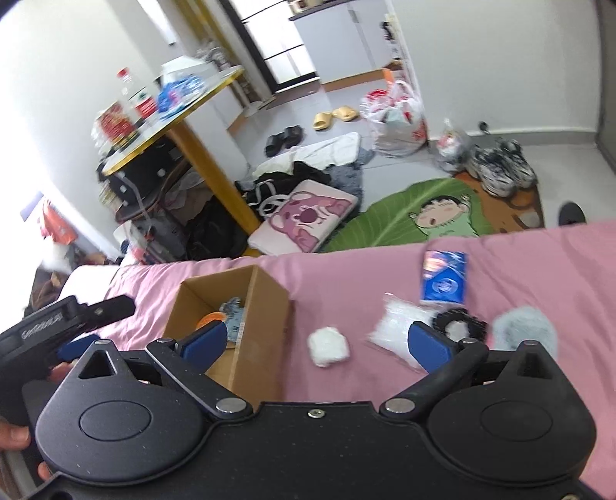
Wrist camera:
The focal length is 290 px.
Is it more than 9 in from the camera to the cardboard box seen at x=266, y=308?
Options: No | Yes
Yes
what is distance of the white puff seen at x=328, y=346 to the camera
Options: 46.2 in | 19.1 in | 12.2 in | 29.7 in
12.2 in
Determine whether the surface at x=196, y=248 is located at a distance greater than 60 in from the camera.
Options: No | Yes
No
